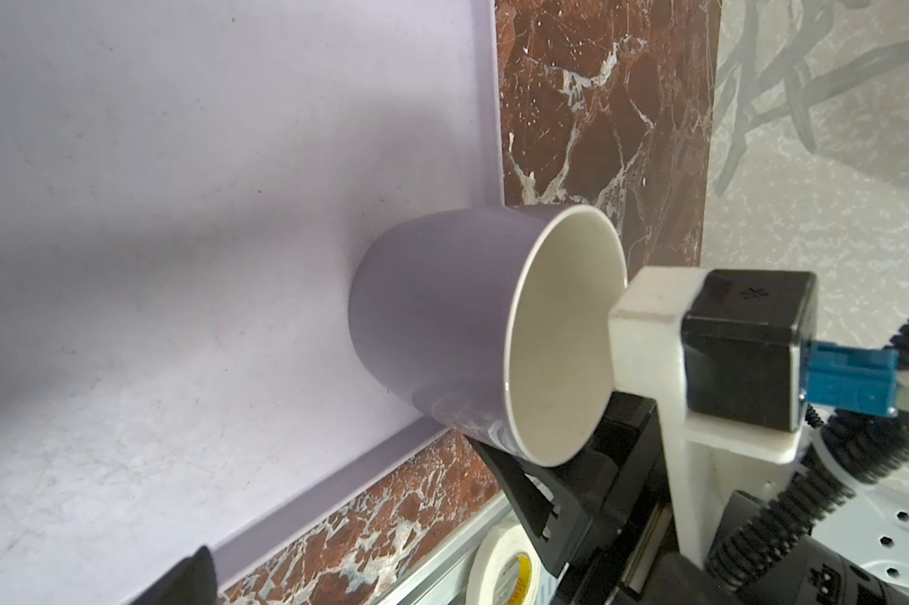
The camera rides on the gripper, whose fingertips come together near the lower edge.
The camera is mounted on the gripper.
[INFO] forward gap from the jaw tips along the tool axis to the lavender mug at (439, 328) (inches): 3
